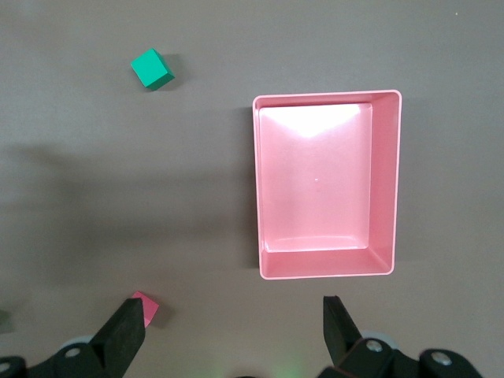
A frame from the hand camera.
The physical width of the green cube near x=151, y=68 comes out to 54 mm.
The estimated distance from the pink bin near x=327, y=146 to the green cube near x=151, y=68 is 355 mm.
